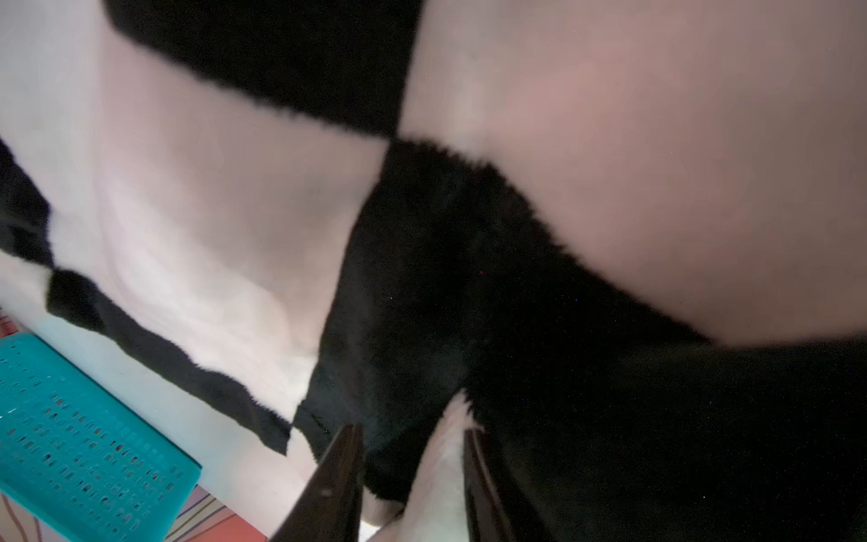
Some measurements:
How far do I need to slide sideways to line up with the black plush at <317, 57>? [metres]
0.023 metres to the left
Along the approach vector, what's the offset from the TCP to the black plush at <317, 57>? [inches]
0.5 inches
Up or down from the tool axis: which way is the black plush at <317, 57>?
up
